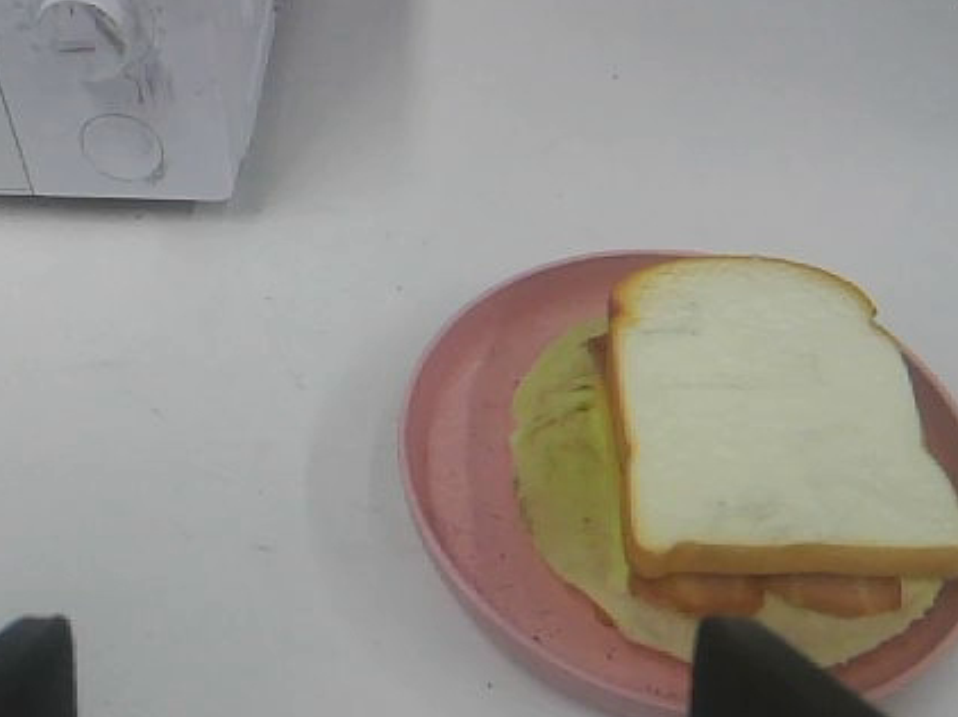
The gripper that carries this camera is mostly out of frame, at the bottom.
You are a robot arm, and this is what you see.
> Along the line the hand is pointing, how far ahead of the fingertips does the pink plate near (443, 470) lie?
30.0cm.
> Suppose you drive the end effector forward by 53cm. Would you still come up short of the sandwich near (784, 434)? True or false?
False.
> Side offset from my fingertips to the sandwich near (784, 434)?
Right 14.0cm.
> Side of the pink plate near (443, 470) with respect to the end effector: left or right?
Right.
